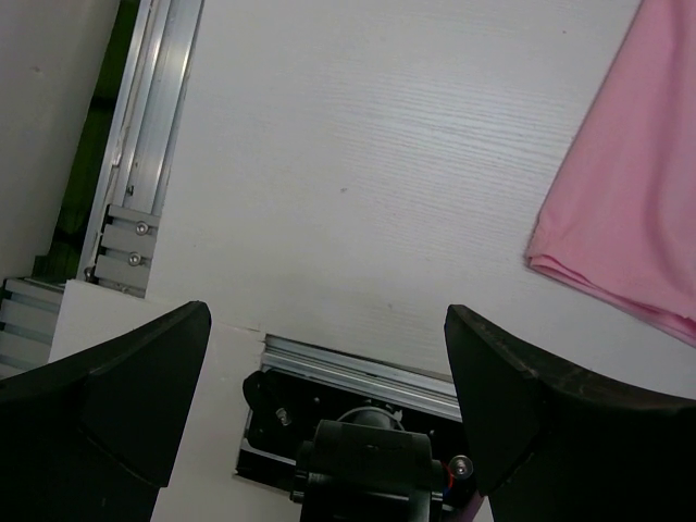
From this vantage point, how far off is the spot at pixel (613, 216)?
Around 33.7 centimetres.
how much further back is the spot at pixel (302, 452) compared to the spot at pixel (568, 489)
Approximately 17.6 centimetres.
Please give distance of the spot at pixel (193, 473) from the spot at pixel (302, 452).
Roughly 18.0 centimetres.
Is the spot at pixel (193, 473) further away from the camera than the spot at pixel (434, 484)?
Yep.
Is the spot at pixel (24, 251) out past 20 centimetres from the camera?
Yep.
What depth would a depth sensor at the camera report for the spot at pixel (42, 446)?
Depth: 7.0 centimetres.
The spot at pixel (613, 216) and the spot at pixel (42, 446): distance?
Just about 38.5 centimetres.
